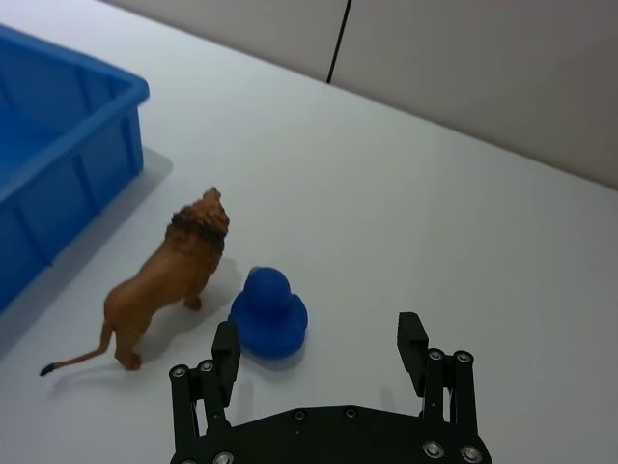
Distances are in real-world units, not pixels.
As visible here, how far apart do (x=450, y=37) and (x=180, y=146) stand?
29.7cm

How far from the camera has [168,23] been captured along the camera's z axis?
481 mm

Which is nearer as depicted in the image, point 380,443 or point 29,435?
point 380,443

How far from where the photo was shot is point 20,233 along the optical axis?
20.5 cm

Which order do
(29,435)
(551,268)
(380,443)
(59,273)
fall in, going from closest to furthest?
(380,443)
(29,435)
(59,273)
(551,268)

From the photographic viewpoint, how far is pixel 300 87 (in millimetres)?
443

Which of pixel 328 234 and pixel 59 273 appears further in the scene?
pixel 328 234

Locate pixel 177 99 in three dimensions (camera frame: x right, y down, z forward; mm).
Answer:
(-130, -135, 382)

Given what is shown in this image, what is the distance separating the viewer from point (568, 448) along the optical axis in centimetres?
23.4

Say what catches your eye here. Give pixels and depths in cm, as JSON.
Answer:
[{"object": "blue duck", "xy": [268, 313], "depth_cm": 21.9}, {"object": "brown lion", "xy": [172, 278], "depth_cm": 20.3}]

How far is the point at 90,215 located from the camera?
26.4 cm

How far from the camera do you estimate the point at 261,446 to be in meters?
0.104

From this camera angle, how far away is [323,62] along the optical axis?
17.89 inches

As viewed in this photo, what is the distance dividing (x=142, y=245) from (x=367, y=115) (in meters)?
0.289

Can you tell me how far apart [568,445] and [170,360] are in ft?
0.820

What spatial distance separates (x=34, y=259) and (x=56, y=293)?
0.024 meters

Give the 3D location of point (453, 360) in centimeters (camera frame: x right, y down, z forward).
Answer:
(5.7, 5.0, 14.7)

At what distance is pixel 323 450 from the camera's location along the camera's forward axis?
0.101 m
